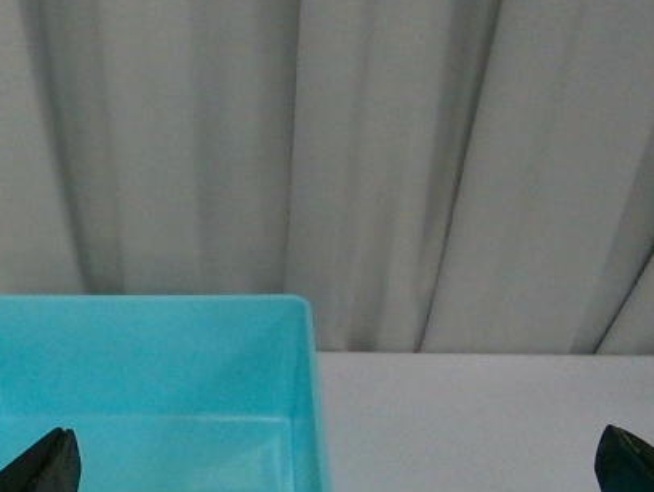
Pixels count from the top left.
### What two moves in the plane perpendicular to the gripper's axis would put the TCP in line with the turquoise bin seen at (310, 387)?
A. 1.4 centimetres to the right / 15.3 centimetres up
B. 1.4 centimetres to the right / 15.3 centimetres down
B

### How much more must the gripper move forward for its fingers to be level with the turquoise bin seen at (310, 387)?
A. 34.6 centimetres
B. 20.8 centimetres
B

